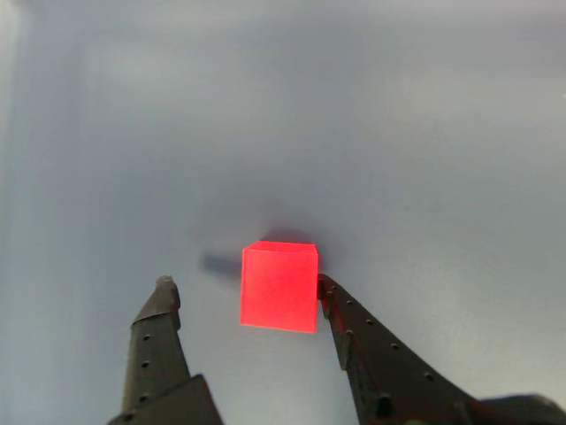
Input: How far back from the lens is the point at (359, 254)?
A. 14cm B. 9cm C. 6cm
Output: A
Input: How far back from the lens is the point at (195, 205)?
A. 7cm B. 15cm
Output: B
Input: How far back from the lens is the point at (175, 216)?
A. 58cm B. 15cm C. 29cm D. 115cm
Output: B
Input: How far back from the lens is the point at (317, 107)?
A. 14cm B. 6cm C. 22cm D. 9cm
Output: A
